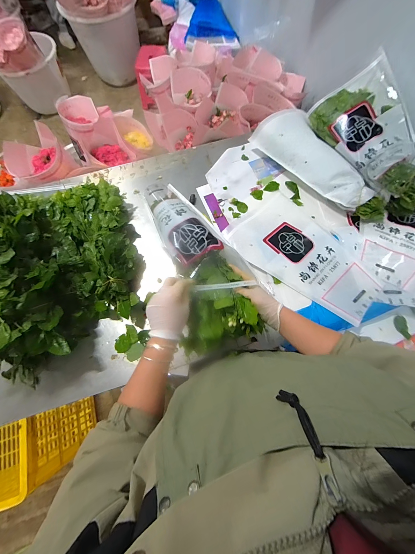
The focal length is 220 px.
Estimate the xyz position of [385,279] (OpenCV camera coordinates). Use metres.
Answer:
(0.498, 0.007, 0.605)

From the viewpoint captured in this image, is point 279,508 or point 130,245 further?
point 130,245

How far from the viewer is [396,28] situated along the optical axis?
2.184ft

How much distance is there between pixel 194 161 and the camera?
0.825 m

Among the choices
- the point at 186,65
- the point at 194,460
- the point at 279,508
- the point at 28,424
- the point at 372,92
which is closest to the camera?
the point at 279,508

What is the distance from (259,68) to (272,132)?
588 millimetres

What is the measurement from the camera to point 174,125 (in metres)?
1.068

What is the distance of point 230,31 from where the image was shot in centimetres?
148.5

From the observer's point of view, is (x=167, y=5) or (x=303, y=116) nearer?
(x=303, y=116)

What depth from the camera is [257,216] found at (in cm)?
75.4

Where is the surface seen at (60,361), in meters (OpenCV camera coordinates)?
(-0.423, 0.244, 0.623)

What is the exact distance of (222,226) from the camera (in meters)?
0.747

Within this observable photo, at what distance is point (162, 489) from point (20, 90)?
8.642ft

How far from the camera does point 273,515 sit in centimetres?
14.0

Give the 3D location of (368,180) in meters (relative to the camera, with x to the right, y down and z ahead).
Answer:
(0.517, -0.307, 0.692)

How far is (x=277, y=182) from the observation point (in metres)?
0.796

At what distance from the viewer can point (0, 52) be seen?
1461mm

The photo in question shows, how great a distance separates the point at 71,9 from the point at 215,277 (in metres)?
2.342

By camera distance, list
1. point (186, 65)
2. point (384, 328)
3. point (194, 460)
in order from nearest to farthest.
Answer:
point (194, 460) < point (384, 328) < point (186, 65)

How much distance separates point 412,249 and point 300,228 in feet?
0.991

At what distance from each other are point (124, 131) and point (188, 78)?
1.285 feet

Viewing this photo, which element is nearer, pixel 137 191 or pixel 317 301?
pixel 317 301

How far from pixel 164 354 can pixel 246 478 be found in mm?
242
